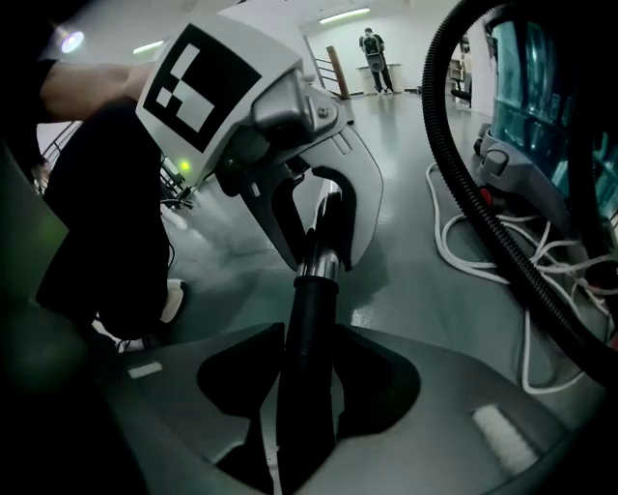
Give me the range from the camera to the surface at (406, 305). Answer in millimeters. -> 137 millimeters
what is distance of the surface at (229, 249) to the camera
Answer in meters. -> 0.295 meters
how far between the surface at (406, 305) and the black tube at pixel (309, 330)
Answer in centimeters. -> 11.5 centimeters
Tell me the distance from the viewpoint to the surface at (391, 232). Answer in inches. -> 7.6 inches
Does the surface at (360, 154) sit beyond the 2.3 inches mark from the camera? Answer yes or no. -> yes
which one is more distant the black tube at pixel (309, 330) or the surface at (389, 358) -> the black tube at pixel (309, 330)
